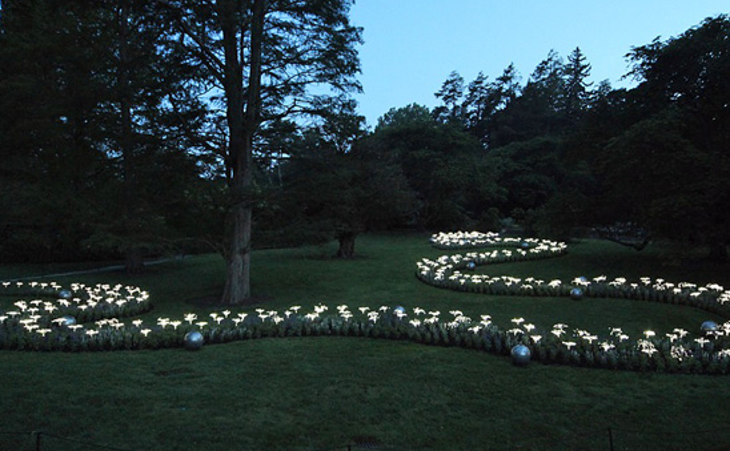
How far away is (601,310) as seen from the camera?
52.4ft

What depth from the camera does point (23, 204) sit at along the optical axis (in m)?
22.3

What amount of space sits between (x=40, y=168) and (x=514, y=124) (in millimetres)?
57312

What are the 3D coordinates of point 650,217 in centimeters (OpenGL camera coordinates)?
(1130, 35, -2043)

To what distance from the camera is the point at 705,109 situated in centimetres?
2335

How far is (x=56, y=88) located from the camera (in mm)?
22348

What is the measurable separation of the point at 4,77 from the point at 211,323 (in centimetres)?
2080

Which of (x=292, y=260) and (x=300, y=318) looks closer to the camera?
(x=300, y=318)

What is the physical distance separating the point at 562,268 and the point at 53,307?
2024 centimetres

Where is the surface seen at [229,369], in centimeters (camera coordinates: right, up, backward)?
(-276, -291, -1050)

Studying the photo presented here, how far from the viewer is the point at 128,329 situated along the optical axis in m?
13.0

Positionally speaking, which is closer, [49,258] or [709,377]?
[709,377]

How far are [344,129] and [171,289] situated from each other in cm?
1041

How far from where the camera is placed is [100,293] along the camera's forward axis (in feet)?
59.6

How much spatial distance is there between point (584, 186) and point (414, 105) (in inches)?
1008

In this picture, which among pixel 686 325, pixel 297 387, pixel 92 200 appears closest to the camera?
pixel 297 387

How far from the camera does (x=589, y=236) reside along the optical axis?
3975cm

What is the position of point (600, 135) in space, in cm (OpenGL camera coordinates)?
(1230, 478, -2672)

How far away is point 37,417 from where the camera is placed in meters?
7.87

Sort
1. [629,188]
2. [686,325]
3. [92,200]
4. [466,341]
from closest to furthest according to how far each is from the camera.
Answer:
[466,341], [686,325], [92,200], [629,188]

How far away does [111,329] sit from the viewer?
12.6m

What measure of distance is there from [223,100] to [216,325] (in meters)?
8.20

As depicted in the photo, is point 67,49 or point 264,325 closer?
point 264,325
